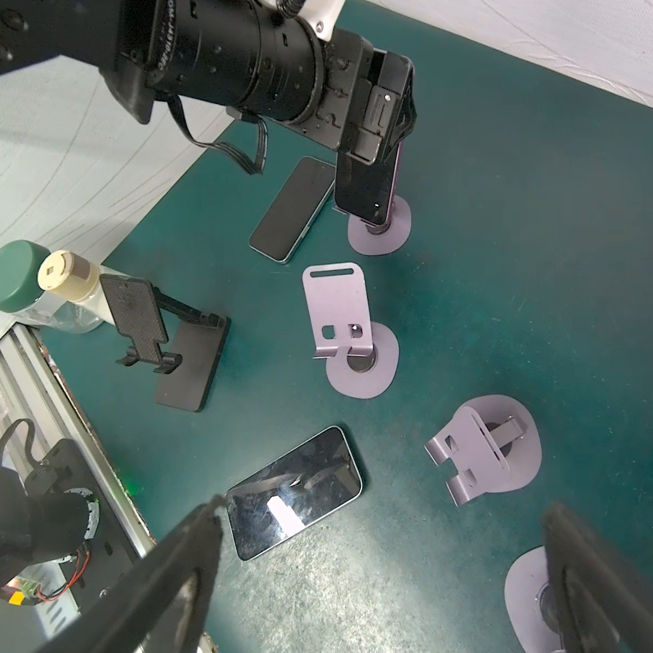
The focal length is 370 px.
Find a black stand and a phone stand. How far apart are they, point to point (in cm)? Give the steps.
Black stand: pixel (129, 295), depth ≈ 37.3 cm
Phone stand: pixel (357, 345), depth ≈ 35.0 cm
Difference in the image plane ≈ 24.0 cm
Depth difference = 37.3 − 35.0 = 2.3 cm
Distance = √(difference in the image plane² + depth difference²) = √(24.0² + 2.3²) = 24.1 cm
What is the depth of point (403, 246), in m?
0.451
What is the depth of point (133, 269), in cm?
54.6
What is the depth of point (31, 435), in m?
0.483
